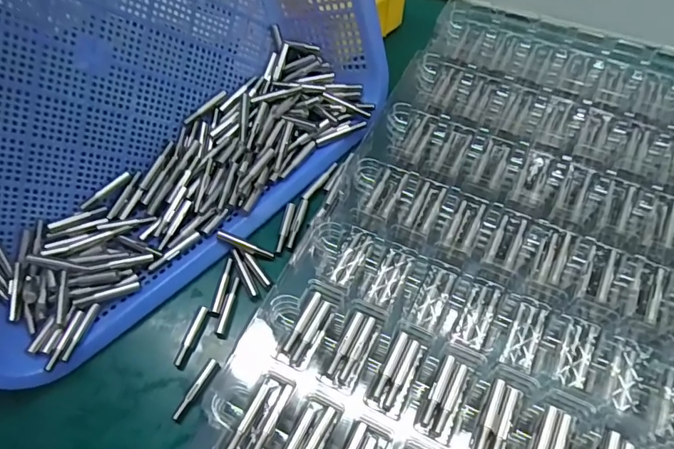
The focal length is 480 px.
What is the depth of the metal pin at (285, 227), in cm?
36.3
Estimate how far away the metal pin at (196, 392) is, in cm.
31.0
